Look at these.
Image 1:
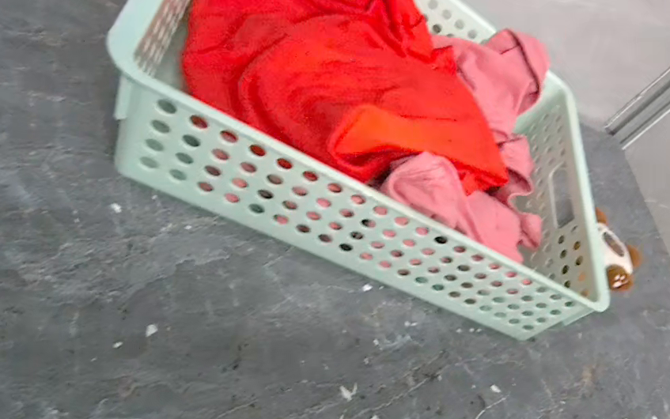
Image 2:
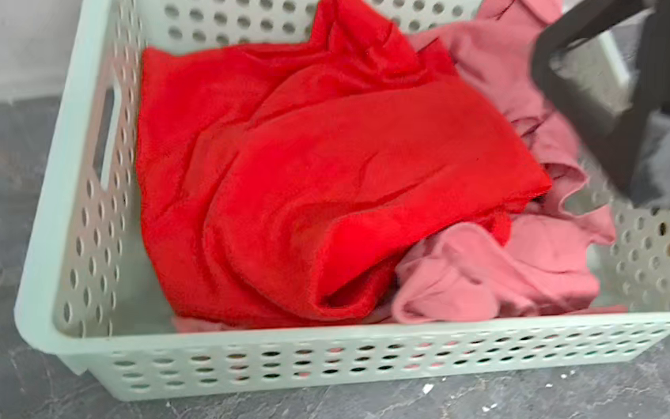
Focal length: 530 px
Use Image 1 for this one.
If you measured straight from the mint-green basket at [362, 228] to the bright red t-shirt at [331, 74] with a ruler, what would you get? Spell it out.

four inches

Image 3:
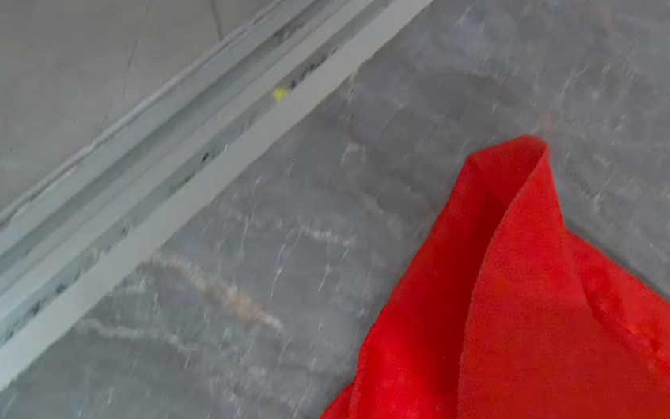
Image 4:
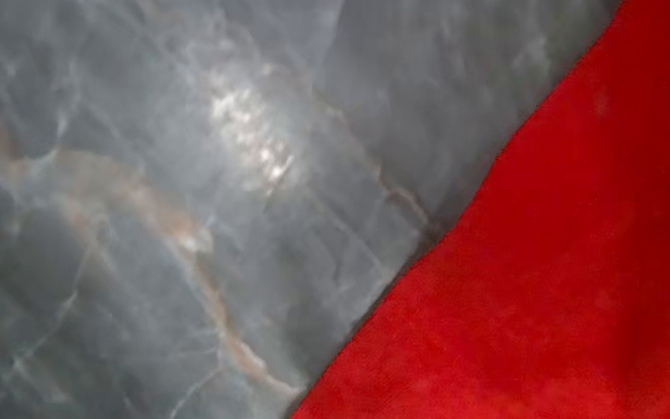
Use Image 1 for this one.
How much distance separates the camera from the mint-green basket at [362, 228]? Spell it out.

thirteen inches

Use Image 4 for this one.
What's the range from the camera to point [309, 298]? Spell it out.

four inches

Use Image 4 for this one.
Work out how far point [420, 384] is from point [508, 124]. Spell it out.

two inches

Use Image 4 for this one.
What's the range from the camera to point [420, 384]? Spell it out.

four inches

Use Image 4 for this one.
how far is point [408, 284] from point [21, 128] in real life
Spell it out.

three inches

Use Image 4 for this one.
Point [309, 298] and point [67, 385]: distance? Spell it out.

two inches

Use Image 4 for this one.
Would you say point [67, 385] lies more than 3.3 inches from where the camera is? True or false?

true

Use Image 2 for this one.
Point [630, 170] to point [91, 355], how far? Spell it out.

nine inches

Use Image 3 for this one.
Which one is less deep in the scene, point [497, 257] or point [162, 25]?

point [497, 257]

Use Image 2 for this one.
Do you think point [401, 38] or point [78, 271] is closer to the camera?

point [78, 271]

